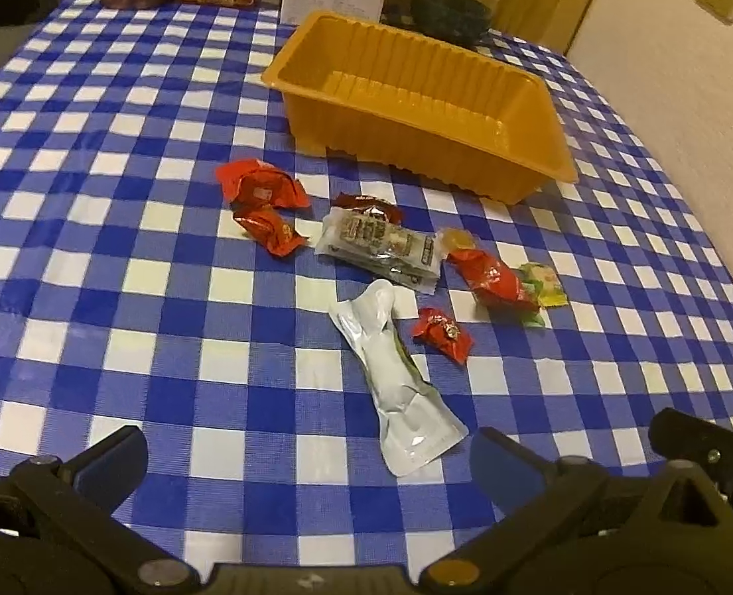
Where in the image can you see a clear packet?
[378, 242]

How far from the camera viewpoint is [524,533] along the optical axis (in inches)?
2.76

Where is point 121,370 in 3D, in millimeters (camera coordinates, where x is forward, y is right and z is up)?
(251, -137, -41)

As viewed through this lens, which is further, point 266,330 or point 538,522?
point 266,330

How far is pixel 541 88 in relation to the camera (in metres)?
0.496

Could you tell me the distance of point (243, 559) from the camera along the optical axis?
0.209 metres

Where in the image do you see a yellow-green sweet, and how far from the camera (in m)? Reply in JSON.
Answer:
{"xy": [545, 289], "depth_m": 0.370}

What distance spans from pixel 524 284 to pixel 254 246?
0.200 meters

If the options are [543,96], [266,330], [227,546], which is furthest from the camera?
[543,96]

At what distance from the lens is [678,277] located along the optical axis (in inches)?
18.21

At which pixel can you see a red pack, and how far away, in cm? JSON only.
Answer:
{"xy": [489, 283], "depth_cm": 32.4}

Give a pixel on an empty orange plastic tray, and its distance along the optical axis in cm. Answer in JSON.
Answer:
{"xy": [547, 152], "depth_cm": 43.5}

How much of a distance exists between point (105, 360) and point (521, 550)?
253mm

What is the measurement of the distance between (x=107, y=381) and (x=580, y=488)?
245mm

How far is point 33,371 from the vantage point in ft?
0.761

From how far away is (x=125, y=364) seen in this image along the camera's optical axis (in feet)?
0.834

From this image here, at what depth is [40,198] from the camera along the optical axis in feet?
1.010

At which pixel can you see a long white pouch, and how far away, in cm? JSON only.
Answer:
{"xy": [395, 382], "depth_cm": 27.4}

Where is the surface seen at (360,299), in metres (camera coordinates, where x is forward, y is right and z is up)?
(0.317, -0.004, -0.001)

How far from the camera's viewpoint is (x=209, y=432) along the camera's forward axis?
0.806 feet

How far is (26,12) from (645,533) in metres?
1.040

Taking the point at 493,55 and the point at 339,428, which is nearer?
the point at 339,428

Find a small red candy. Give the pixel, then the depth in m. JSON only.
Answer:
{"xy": [446, 331], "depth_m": 0.310}
